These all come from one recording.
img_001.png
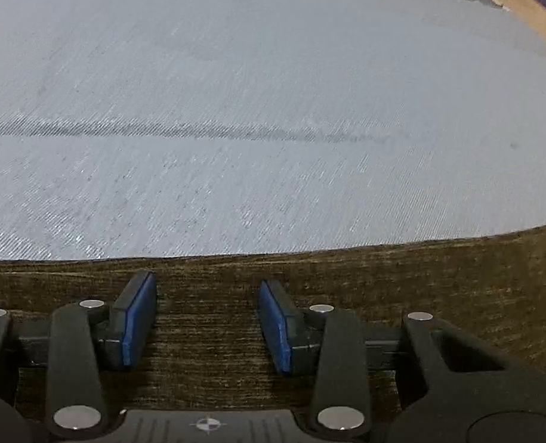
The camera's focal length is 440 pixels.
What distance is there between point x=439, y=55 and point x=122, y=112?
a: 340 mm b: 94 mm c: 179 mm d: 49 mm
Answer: a
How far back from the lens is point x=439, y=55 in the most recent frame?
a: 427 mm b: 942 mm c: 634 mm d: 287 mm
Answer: a
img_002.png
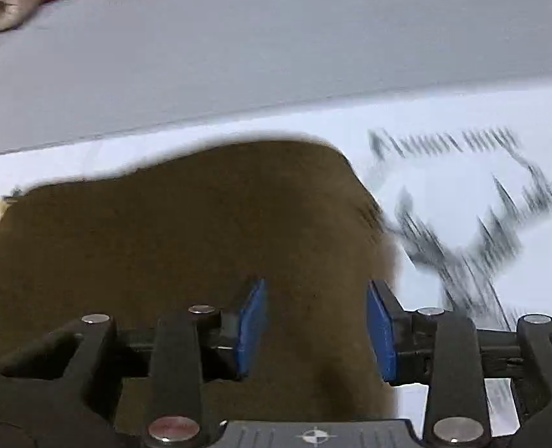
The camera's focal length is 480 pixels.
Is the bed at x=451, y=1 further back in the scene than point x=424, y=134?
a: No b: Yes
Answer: b
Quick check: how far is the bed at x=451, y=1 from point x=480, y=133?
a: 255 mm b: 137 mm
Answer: a
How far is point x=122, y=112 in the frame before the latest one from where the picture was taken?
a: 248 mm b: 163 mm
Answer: a
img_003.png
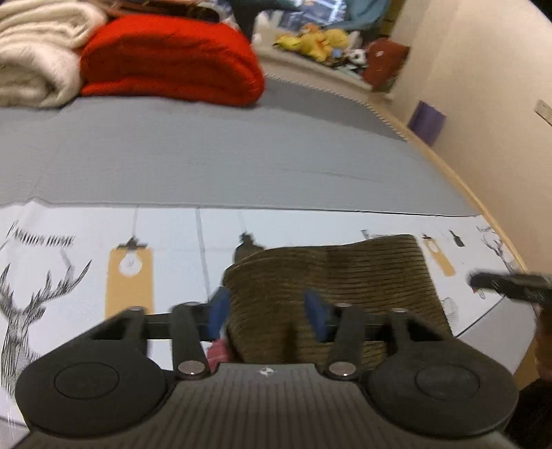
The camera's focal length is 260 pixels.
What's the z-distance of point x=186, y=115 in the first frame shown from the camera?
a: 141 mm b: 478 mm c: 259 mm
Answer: c
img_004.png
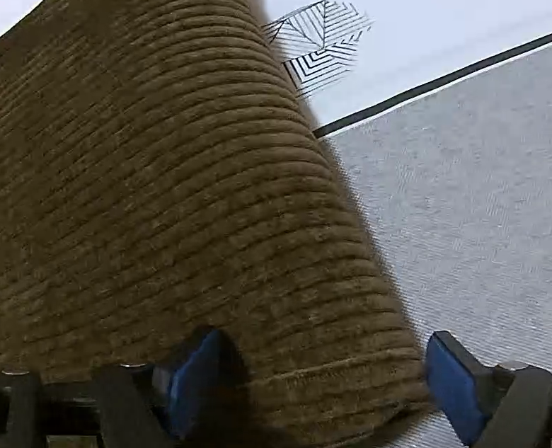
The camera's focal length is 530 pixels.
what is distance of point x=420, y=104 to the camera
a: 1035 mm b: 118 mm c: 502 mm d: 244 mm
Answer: d
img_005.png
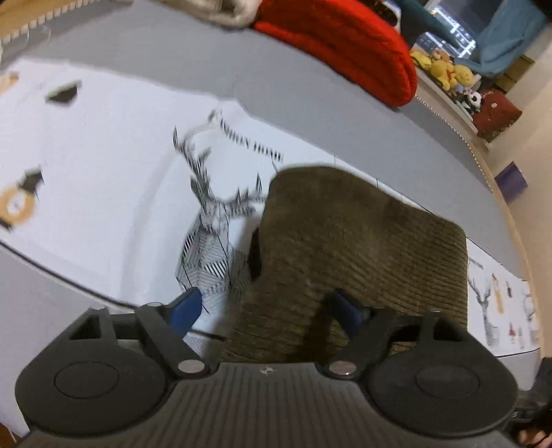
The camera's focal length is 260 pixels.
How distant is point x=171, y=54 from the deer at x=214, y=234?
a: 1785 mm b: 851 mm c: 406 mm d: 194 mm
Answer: c
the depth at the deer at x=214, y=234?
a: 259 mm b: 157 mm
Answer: a
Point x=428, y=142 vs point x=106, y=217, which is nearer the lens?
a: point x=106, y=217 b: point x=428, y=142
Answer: a
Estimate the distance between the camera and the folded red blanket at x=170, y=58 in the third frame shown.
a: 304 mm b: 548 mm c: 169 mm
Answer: b
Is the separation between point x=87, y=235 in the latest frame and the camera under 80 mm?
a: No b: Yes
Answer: a
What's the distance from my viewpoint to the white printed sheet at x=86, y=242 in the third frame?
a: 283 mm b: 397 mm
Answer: a
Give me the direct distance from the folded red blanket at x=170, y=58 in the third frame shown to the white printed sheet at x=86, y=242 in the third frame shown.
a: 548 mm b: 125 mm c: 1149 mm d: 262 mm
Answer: a
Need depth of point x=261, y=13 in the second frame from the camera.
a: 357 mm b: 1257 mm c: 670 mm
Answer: c
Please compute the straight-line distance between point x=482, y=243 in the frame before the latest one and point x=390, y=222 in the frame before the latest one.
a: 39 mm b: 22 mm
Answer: a
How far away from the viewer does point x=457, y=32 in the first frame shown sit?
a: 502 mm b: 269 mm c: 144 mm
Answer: a
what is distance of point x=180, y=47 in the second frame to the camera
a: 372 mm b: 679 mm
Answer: b
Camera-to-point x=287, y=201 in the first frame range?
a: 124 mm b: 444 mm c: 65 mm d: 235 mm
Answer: d
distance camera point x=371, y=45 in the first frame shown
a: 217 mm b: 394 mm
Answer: b
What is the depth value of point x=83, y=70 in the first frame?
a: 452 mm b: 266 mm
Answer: b
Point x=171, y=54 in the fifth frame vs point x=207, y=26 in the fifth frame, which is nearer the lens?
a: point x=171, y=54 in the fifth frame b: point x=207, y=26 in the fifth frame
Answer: a
